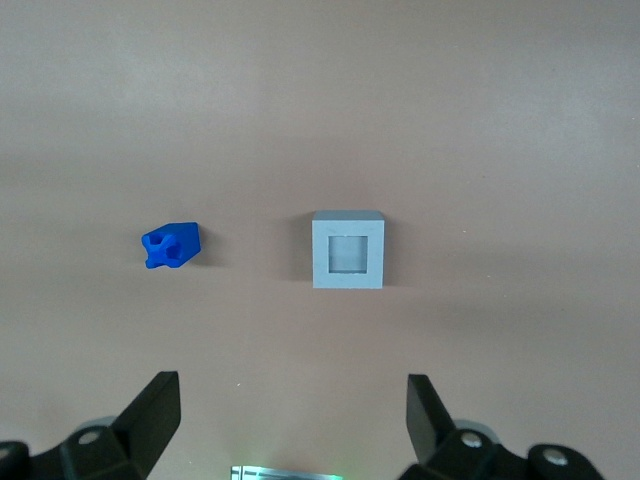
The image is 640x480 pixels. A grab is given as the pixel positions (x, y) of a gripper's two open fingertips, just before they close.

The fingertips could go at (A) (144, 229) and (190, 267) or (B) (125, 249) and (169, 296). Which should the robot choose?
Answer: A

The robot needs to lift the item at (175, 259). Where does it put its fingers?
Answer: [[142, 225], [194, 269]]

